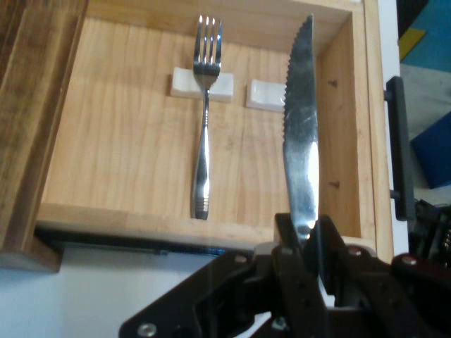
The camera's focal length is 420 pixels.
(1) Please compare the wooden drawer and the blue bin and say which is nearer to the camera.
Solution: wooden drawer
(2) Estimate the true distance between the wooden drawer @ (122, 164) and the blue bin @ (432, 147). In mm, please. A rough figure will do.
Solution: 998
